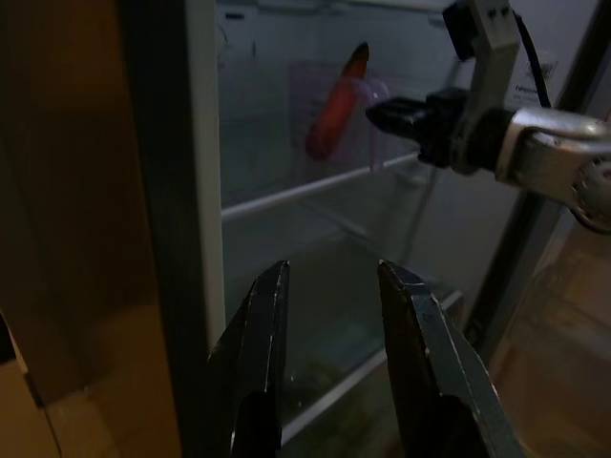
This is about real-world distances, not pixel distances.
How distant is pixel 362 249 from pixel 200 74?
569 millimetres

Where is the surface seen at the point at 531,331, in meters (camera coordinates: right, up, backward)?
(0.321, -0.149, -0.552)

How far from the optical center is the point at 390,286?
0.09 metres

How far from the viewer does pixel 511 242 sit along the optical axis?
548 millimetres

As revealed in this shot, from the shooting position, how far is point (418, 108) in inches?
13.56

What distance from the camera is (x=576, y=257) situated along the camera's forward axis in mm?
489

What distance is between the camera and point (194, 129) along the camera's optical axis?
0.18 metres

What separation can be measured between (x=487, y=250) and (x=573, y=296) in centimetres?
12.2

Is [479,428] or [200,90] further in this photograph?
[200,90]

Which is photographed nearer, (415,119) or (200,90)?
(200,90)

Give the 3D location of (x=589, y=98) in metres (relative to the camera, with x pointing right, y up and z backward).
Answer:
(0.321, 0.150, -0.437)

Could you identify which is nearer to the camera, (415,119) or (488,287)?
(415,119)

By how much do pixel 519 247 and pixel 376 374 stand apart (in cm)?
27.1

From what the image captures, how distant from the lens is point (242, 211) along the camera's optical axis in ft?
1.07

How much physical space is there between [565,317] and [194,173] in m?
0.54

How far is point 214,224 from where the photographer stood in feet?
0.70

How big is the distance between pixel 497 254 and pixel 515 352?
0.15 meters

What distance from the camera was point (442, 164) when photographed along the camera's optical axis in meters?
0.34

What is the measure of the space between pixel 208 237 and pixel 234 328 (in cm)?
14.2

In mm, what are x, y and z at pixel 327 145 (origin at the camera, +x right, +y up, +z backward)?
(20, 92, -423)

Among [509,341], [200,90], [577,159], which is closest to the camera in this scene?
[200,90]

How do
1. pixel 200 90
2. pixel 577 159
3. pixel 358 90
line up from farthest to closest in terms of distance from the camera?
pixel 358 90 > pixel 577 159 > pixel 200 90

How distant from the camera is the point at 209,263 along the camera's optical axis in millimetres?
222
